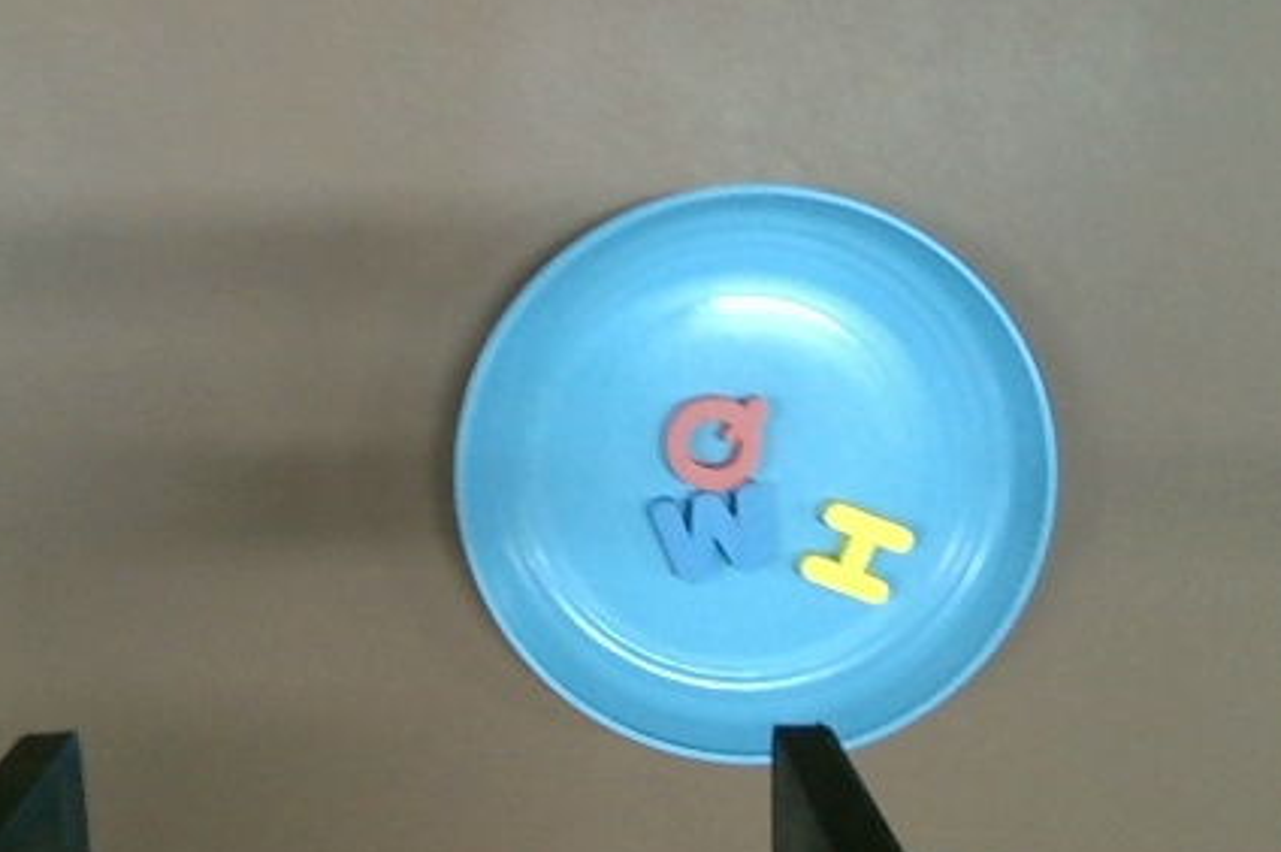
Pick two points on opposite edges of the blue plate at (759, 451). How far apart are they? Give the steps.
True span ≈ 19.7 cm
Edges: (459, 523), (1048, 419)
Apparent span = sqrt((1048 - 459)^2 + (523 - 419)^2) = 598 px
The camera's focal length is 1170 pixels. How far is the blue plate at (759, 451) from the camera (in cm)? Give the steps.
Distance = focal length * true span / apparent span = 1170 * 19.7 / 598 = 38.5 cm
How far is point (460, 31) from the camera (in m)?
0.403
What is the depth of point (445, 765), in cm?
43.4
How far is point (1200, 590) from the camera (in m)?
0.406
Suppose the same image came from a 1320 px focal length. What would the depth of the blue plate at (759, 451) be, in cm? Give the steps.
Distance = focal length * true span / apparent span = 1320 * 19.7 / 598 = 43.5 cm
